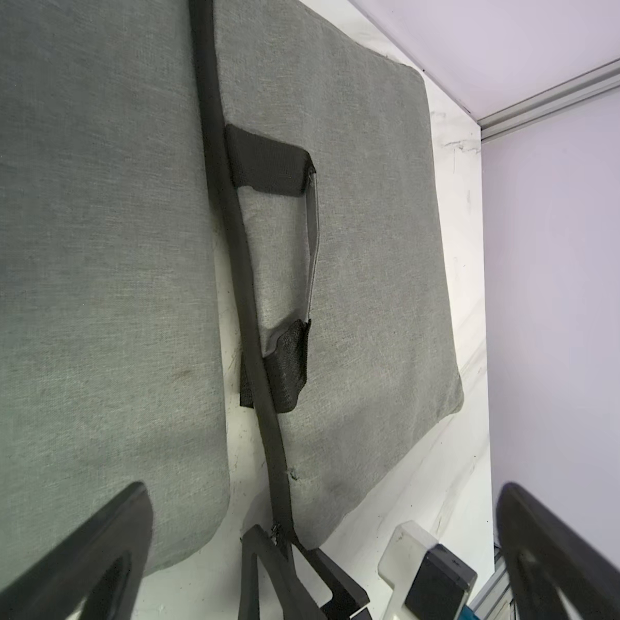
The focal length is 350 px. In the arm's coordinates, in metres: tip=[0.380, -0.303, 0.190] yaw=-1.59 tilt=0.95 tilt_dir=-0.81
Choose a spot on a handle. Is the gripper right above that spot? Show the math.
Handle: pixel (310, 258)
Where the gripper would land: (164, 433)
Gap right in the picture ≈ 0.097 m
Gap up in the picture ≈ 0.106 m
Picture right, in the arm's axes = (cos(yaw), sin(yaw)) = (cos(-1.59), sin(-1.59)) = (-0.019, -1.000)
Picture up, in the arm's axes = (-sin(yaw), cos(yaw)) = (1.000, -0.019)
Move = gap right · picture right + gap up · picture up = 0.097 · (-0.019, -1.000) + 0.106 · (1.000, -0.019) = (0.104, -0.099) m
Goal = tip + move = (0.380, -0.303) + (0.104, -0.099) = (0.484, -0.402) m
Distance to move = √(0.104² + (-0.099)²) = 0.144 m
Lined up (within 0.02 m)? 0.144 ≥ 0.02, so no
